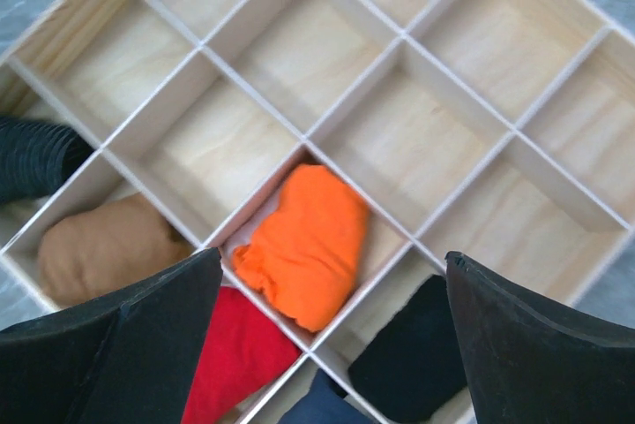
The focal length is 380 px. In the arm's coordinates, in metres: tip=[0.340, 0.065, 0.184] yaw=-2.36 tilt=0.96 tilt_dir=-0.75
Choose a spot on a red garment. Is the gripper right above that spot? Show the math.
Red garment: at (249, 352)
Where the gripper would land: (348, 252)
Offset right in the picture ≈ -0.070 m
Offset up in the picture ≈ -0.070 m
Picture right, in the arm's axes = (cos(yaw), sin(yaw)) = (cos(-2.36), sin(-2.36)) = (-0.710, -0.704)
Picture up, in the arm's axes = (-sin(yaw), cos(yaw)) = (0.704, -0.710)
Move = offset right × picture right + offset up × picture up = -0.070 × (-0.710, -0.704) + (-0.070) × (0.704, -0.710) = (0.000, 0.099) m
New position = tip + move = (0.340, 0.065) + (0.000, 0.099) = (0.340, 0.164) m
Length of the move = √(0.000² + 0.099²) = 0.099 m
Lined up (within 0.02 m)? 0.099 ≥ 0.02, so no
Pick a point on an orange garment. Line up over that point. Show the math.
Orange garment: at (295, 264)
Where the gripper would land: (348, 252)
Offset right in the picture ≈ -0.038 m
Offset up in the picture ≈ -0.009 m
Picture right, in the arm's axes = (cos(yaw), sin(yaw)) = (cos(-2.36), sin(-2.36)) = (-0.710, -0.704)
Picture up, in the arm's axes = (-sin(yaw), cos(yaw)) = (0.704, -0.710)
Move = offset right × picture right + offset up × picture up = -0.038 × (-0.710, -0.704) + (-0.009) × (0.704, -0.710) = (0.021, 0.033) m
New position = tip + move = (0.340, 0.065) + (0.021, 0.033) = (0.361, 0.098) m
Length of the move = √(0.021² + 0.033²) = 0.039 m
Already lined up (within 0.02 m)? 0.039 ≥ 0.02, so no
